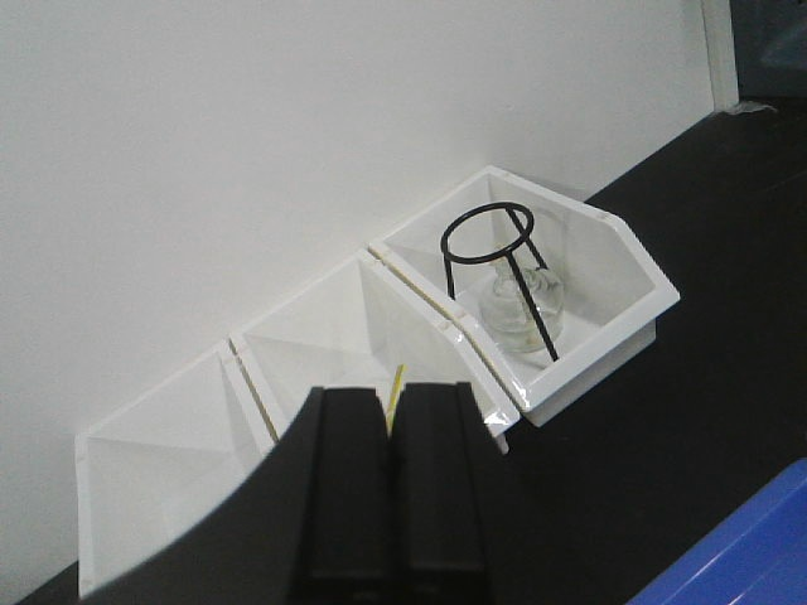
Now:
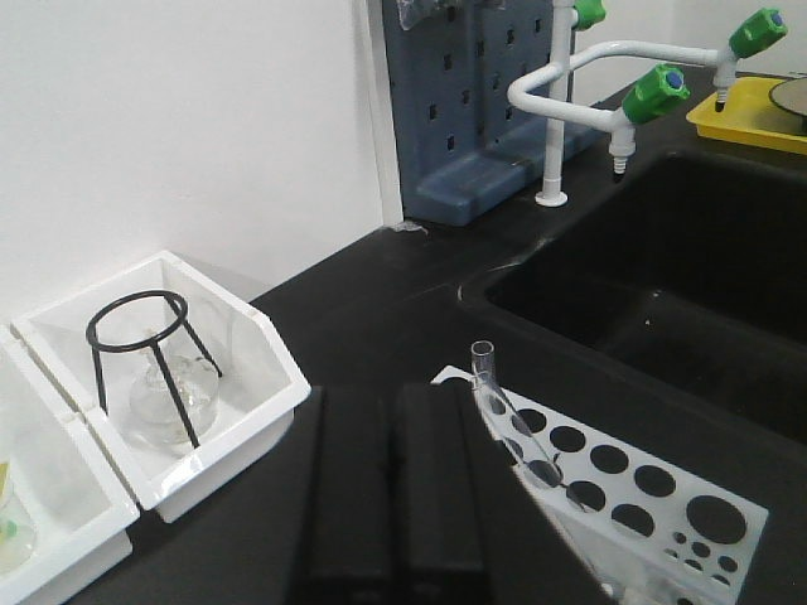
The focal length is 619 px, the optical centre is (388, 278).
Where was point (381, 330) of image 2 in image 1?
[738, 229]
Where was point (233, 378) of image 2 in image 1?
[574, 289]
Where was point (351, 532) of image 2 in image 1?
on the gripper
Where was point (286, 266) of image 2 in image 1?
[606, 170]
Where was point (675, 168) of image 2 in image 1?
out of view
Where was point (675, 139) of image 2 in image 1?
out of view
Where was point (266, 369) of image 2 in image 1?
[620, 276]
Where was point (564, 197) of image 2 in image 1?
out of view
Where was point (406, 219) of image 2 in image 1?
[744, 99]
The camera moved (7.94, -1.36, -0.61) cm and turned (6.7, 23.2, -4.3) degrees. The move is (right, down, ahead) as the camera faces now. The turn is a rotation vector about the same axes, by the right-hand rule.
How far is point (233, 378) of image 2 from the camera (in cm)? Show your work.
In image 1: (574, 289)
Lens distortion: small
With the camera's turn undone = (574, 289) rotated by (-6.7, -23.2, 4.3) degrees = (314, 365)
Disparity in x = 314 - 233 = 81 px
Pixels from centre = 314 - 388 = -74 px
Depth = (focal length * move right - pixels from centre * move ahead) / disparity = (619 * 7.94 - (-74) * (-0.61)) / 81 = (4914.86 - 45.14) / 81 = 4869.72 / 81 = 60.1 cm
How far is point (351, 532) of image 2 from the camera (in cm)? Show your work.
In image 1: it moves with the camera, so can't triangulate
Depth by eye ~ 8.4 cm
